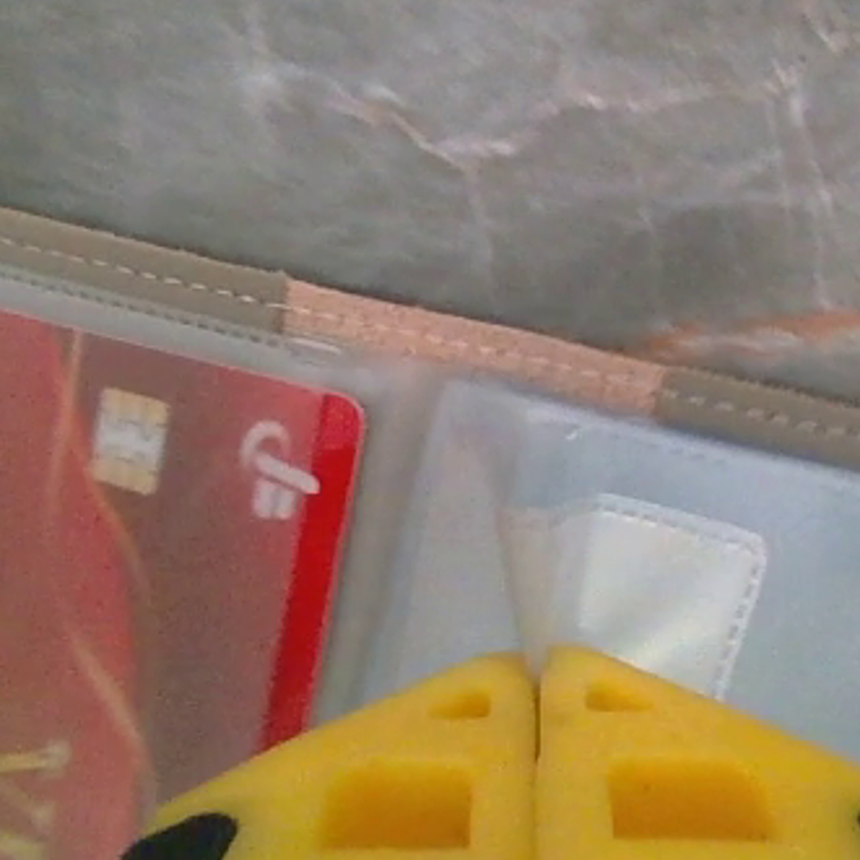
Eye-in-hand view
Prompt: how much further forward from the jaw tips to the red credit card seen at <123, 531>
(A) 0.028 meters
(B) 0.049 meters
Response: (A) 0.028 meters

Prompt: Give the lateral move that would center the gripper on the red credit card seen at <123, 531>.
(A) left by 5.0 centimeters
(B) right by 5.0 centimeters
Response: (A) left by 5.0 centimeters

